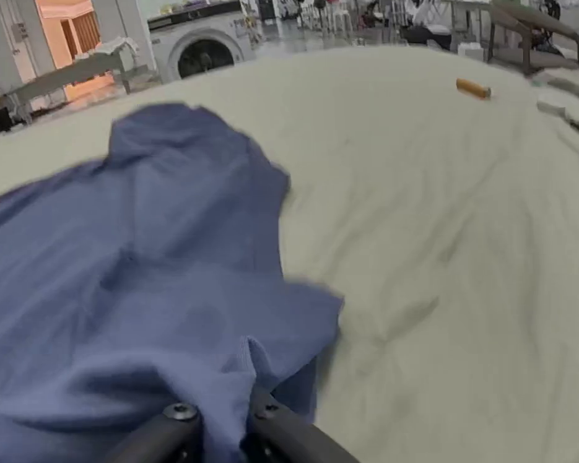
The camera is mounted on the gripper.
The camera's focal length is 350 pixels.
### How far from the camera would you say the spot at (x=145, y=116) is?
about 482 mm

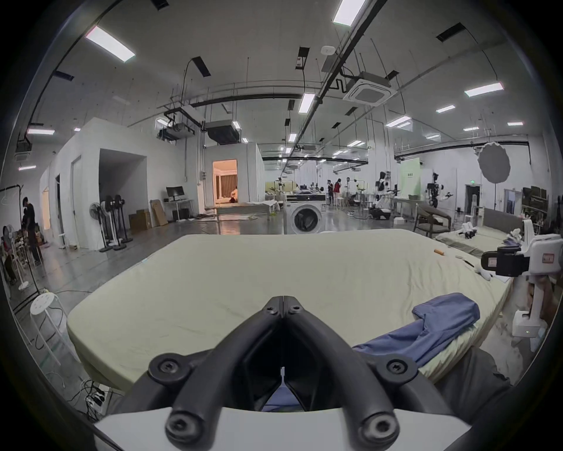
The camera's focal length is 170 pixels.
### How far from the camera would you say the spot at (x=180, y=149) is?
about 5651 mm

